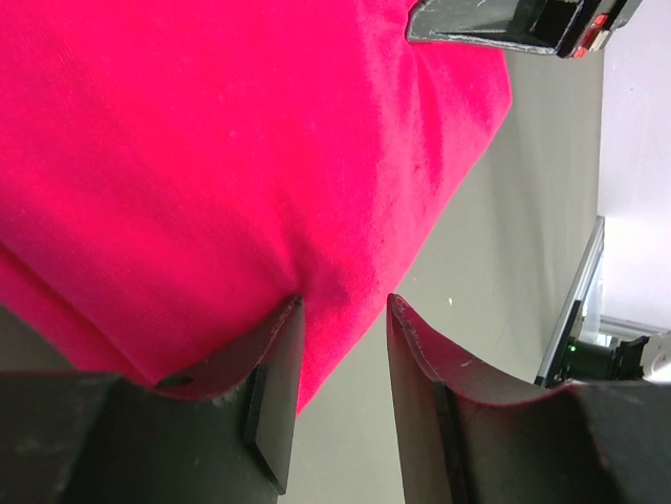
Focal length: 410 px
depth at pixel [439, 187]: 20.2 centimeters
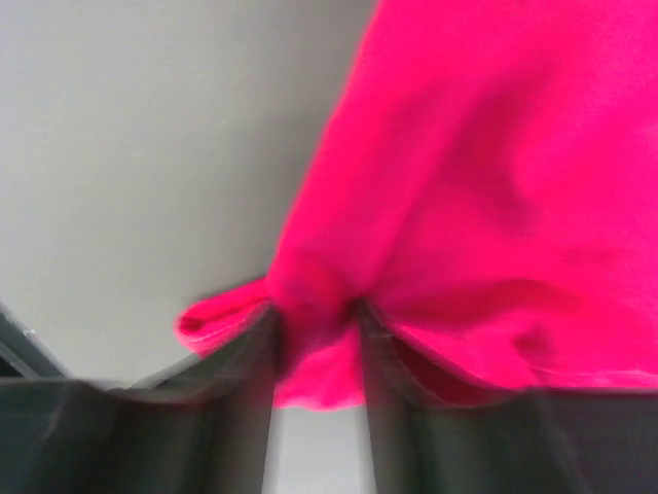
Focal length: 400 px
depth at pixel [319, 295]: 13.8 centimeters
